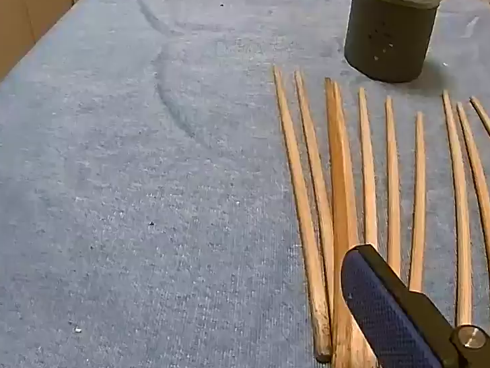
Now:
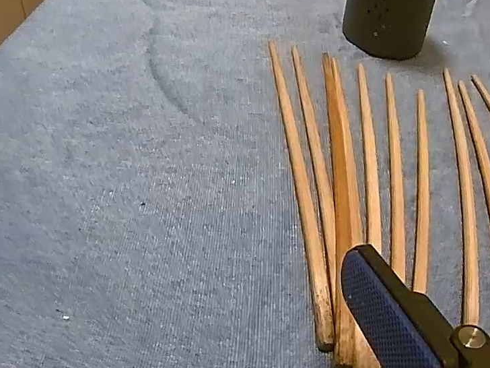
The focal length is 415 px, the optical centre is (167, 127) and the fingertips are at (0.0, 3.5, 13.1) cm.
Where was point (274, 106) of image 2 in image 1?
[278, 130]
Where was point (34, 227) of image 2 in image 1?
[49, 245]
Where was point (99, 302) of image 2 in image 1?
[110, 315]
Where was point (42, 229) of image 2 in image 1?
[56, 247]
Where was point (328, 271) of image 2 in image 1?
[326, 287]
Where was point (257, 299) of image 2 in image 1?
[259, 313]
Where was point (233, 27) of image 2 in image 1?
[239, 53]
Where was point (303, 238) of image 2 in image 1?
[303, 257]
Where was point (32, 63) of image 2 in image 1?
[45, 87]
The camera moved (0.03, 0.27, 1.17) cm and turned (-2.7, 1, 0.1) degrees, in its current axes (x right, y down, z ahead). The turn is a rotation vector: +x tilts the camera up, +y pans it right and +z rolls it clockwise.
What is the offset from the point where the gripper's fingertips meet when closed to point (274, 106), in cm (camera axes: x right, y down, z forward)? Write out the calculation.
Same point in image 1: (278, 130)
Lens distortion: small
With the camera's turn undone = (278, 130) rotated by (2.7, -1, -0.1) degrees = (270, 110)
Disparity in x = 270 - 274 = -4 px, too small to triangulate
Depth ~ 25.7 cm
Right of the camera ~ 6.8 cm
Down from the camera ~ -1.3 cm
From the fingertips = (right, down, depth) - fingertips = (6.8, -1.3, 25.7) - (0.0, 3.5, 13.1) = (6.8, -4.8, 12.6) cm
Between the fingers? no
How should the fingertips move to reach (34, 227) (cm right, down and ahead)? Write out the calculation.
Same point in image 1: (49, 245)
Lens distortion: small
With the camera's turn undone = (49, 245) rotated by (2.7, -1, -0.1) degrees = (43, 225)
Disparity in x = 43 - 34 = 9 px, too small to triangulate
Depth ~ 19.7 cm
Right of the camera ~ -6.7 cm
Down from the camera ~ 5.0 cm
From the fingertips = (right, down, depth) - fingertips = (-6.7, 5.0, 19.7) - (0.0, 3.5, 13.1) = (-6.7, 1.5, 6.6) cm
Between the fingers? no
